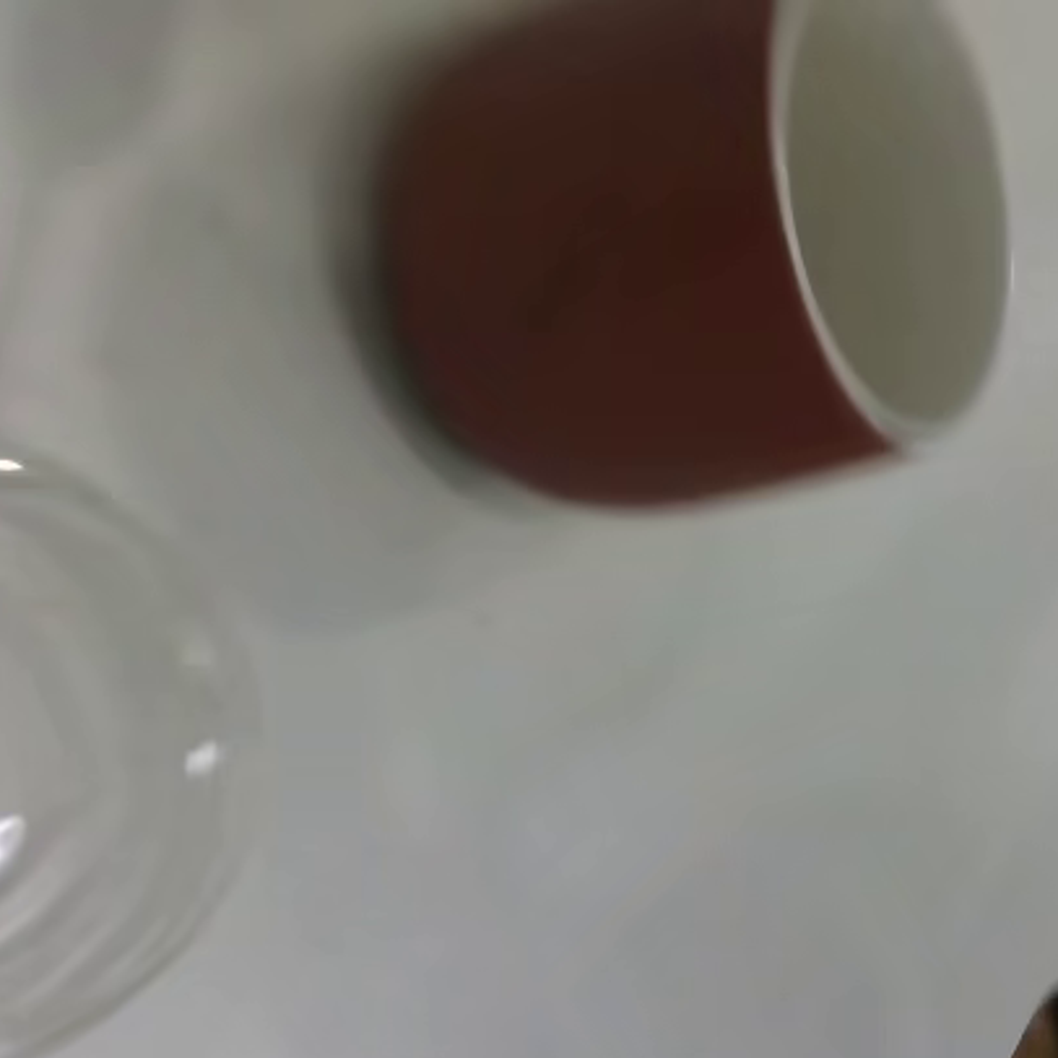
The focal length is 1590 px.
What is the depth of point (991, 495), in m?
0.479
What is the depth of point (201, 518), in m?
0.254
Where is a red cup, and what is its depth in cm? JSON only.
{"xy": [690, 235], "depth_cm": 23.7}
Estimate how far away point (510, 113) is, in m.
0.251
